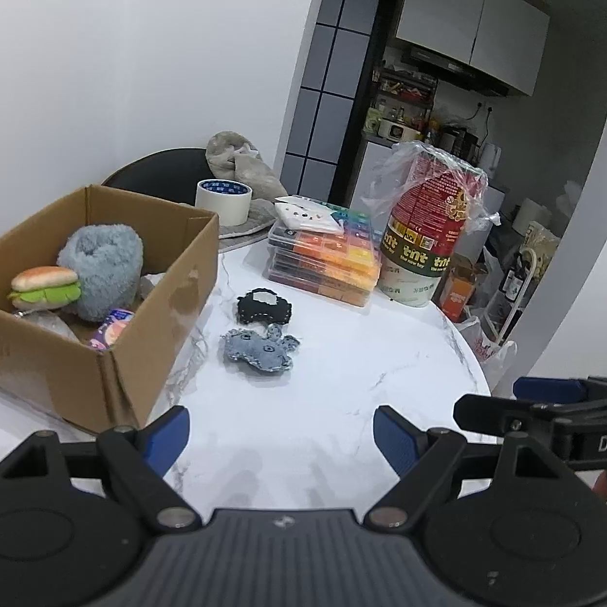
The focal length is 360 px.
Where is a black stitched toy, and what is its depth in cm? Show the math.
Position in the image: (264, 308)
Edges: (236, 306), (292, 307)
Size in pixels = sqrt((292 - 236)^2 + (307 - 306)^2) = 56 px
Real size: about 5.8 cm
Depth = focal length * real size / size in pixels = 360 * 5.8 / 56 = 37.3 cm
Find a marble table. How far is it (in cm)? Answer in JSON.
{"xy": [337, 370], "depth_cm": 34.0}
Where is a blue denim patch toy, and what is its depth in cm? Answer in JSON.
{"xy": [260, 348], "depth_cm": 30.9}
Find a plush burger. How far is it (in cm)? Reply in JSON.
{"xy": [45, 286], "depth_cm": 22.2}
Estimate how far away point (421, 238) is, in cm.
40.6
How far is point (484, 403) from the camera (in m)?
0.152
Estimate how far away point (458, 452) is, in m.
0.081
